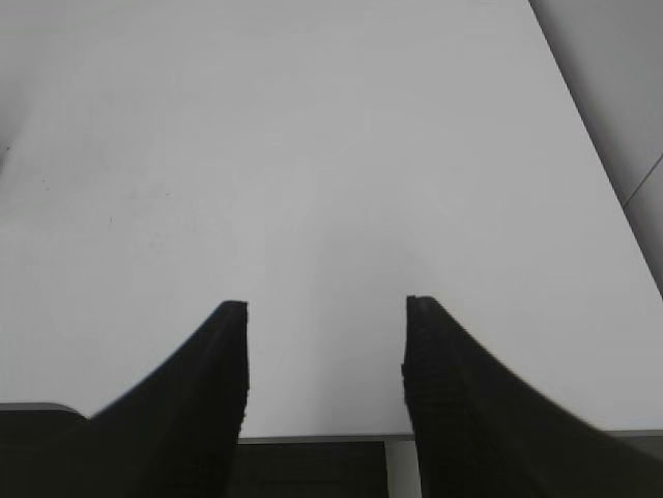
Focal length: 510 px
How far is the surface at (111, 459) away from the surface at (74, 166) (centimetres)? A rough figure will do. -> roughly 45 cm
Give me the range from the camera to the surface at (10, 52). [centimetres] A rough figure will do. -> roughly 55 cm
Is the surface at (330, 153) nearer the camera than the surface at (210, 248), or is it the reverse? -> the surface at (210, 248)
